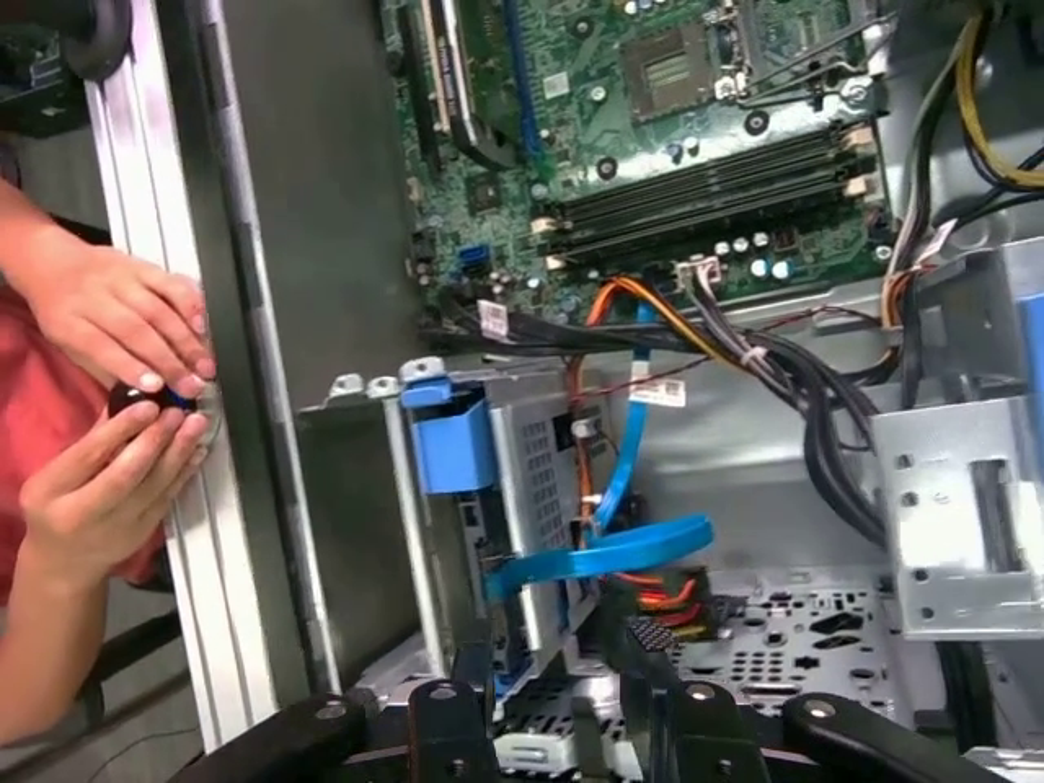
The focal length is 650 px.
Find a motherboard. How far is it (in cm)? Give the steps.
Position in the image: (592, 139)
Endpoints: (406, 161), (876, 161)
Size in the image = 876 - 406 = 470 px
True size ≈ 25.0 cm
Distance from the camera = focal length × true size / size in the image = 650 × 25.0 / 470 = 34.6 cm
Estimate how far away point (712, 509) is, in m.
0.348
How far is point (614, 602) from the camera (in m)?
0.181
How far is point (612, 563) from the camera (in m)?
0.184
